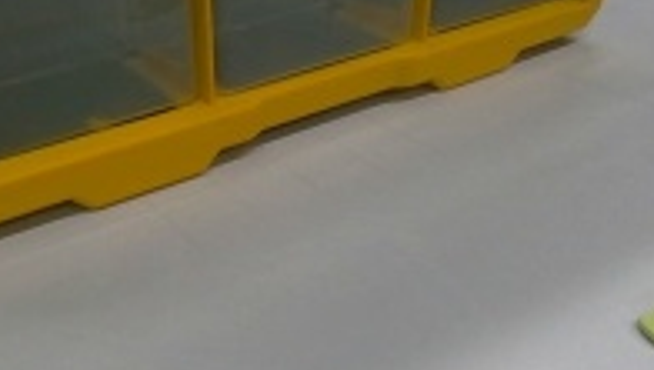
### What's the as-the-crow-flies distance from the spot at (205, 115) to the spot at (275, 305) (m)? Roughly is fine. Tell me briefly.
They're about 0.09 meters apart.

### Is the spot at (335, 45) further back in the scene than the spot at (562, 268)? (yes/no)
Yes.

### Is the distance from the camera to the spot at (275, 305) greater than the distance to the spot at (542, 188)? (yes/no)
No.

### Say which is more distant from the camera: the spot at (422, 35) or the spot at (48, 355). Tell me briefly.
I'd go with the spot at (422, 35).

